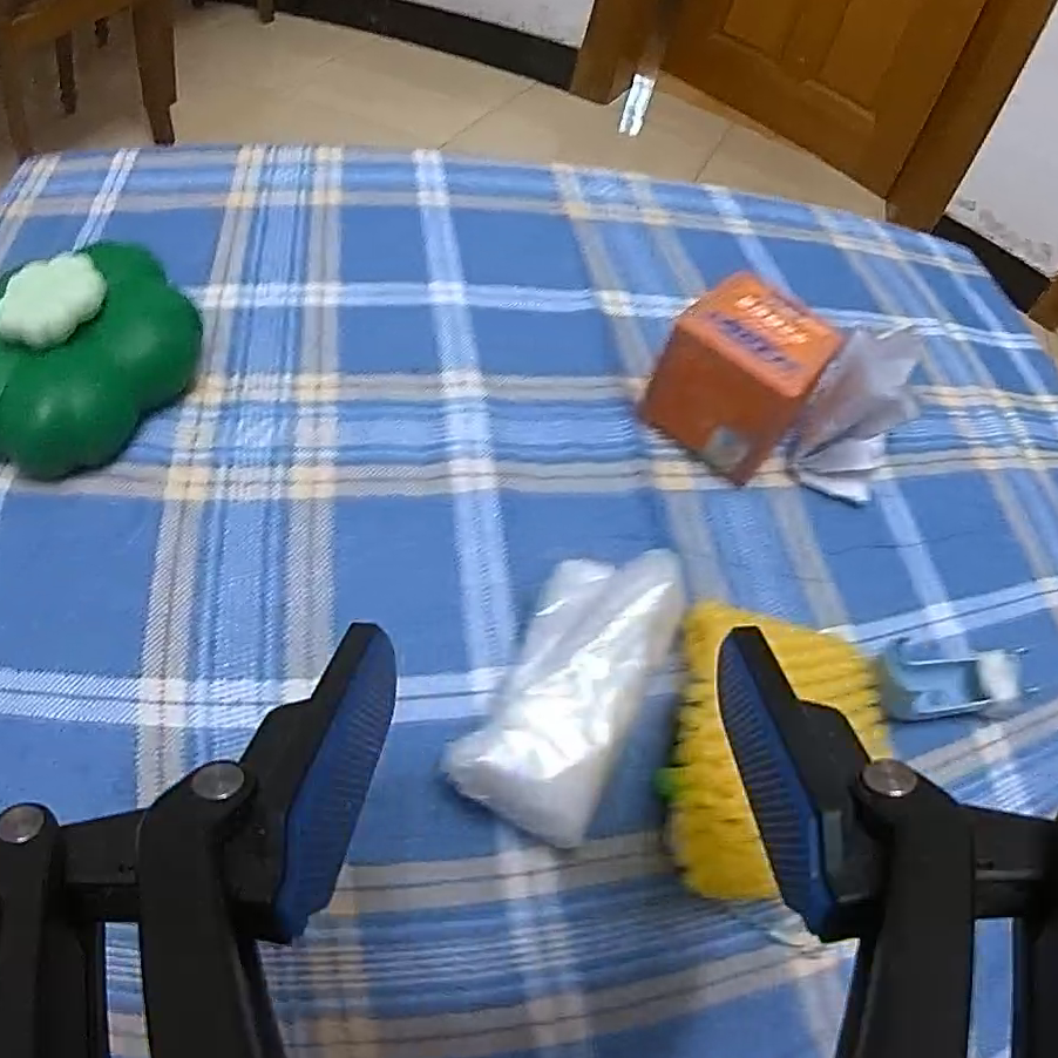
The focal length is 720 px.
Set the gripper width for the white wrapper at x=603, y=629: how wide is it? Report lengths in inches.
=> 1.2
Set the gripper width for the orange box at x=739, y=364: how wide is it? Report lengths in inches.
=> 1.8
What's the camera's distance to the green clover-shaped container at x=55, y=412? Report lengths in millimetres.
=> 167
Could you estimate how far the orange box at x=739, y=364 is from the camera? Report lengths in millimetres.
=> 208
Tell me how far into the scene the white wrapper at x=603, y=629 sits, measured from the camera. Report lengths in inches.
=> 6.3
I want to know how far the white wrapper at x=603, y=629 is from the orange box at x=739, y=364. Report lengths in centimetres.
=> 9.2
